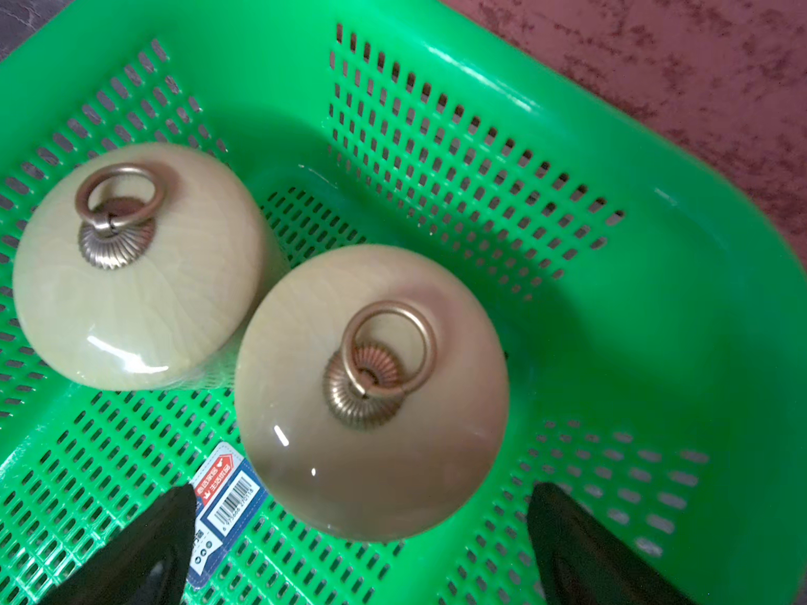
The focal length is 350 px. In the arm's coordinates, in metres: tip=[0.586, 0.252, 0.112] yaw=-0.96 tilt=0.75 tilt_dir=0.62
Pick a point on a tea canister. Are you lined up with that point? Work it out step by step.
Tea canister: at (370, 391)
Where the gripper would land if lowered vertically: (357, 508)
Error right in the picture ≈ 0.003 m
Error up in the picture ≈ 0.029 m
Picture right, in the arm's axes = (cos(yaw), sin(yaw)) = (cos(-0.96), sin(-0.96)) = (0.574, -0.819)
Picture up, in the arm's axes = (-sin(yaw), cos(yaw)) = (0.819, 0.574)
Move = error right × picture right + error up × picture up = 0.003 × (0.574, -0.819) + 0.029 × (0.819, 0.574) = (0.025, 0.014) m
Goal = tip + move = (0.586, 0.252) + (0.025, 0.014) = (0.611, 0.266) m
Length of the move = √(0.025² + 0.014²) = 0.029 m
Lined up (within 0.02 m)? 0.029 ≥ 0.02, so no
